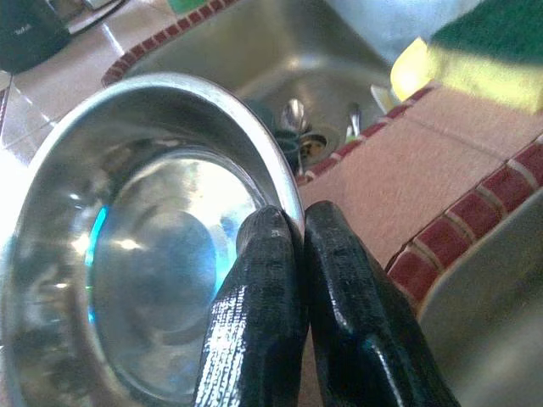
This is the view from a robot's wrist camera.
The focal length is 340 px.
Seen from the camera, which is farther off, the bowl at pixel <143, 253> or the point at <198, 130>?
bowl at pixel <143, 253>

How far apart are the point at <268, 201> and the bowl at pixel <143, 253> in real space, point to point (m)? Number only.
0.075

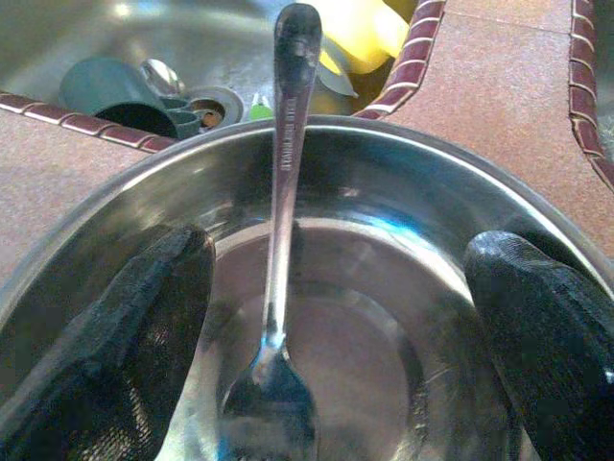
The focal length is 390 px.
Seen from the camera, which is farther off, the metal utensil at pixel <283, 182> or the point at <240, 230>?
point at <240, 230>

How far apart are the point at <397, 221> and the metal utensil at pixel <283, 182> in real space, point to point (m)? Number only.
0.043

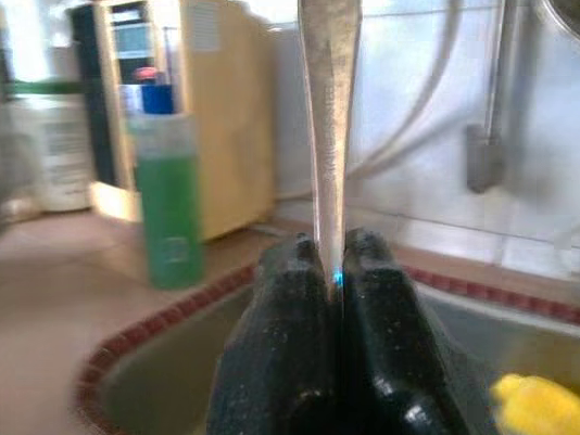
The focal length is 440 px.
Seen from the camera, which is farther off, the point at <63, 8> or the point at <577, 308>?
point at <63, 8>

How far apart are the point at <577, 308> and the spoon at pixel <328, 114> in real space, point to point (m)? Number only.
0.422

